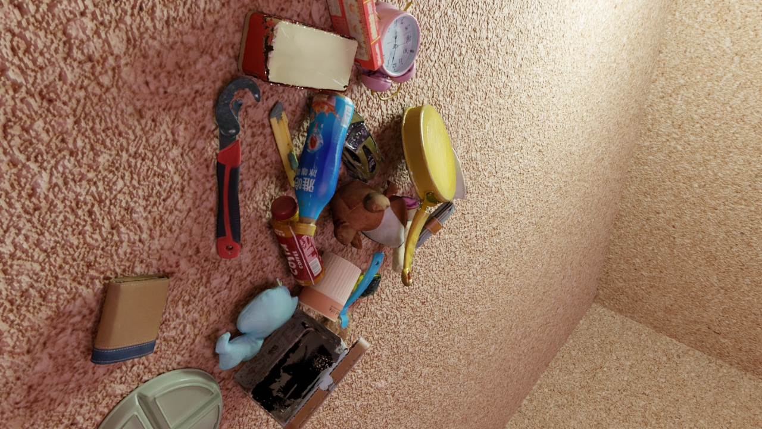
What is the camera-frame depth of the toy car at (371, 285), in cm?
115.2
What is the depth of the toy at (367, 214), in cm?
101.4
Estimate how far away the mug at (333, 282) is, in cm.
101.6
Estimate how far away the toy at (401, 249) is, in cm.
114.5
